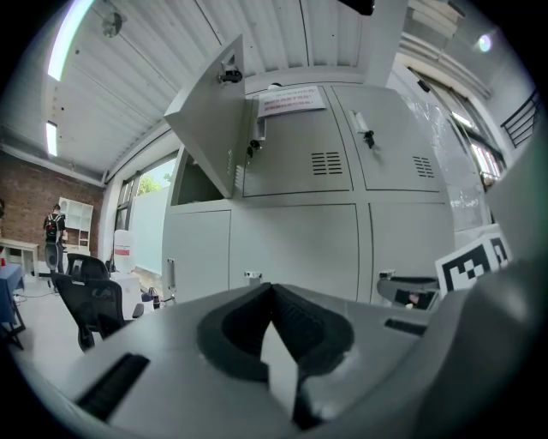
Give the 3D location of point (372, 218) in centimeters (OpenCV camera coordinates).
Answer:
(21.3, -0.2, 23.6)

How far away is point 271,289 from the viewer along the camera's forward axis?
0.102m

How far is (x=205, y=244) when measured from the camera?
1.049ft

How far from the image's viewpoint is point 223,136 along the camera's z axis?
0.681 feet

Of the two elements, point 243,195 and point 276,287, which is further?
point 243,195

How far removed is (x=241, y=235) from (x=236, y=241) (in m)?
0.018

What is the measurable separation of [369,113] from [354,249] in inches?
15.90

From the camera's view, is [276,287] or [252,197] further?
[252,197]

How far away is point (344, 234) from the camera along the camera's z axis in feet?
0.806

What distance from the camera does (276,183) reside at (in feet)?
0.986

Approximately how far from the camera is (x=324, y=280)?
0.239m

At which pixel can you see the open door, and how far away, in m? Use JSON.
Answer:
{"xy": [210, 129], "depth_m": 0.150}

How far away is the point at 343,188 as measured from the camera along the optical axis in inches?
10.28

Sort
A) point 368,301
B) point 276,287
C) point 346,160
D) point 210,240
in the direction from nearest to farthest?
point 276,287 → point 368,301 → point 346,160 → point 210,240

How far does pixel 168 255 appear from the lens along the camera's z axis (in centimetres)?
35.2

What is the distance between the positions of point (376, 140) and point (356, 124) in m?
0.070

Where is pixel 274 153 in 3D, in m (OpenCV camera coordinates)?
(0.004, -0.170, 0.315)

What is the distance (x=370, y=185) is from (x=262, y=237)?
273 mm
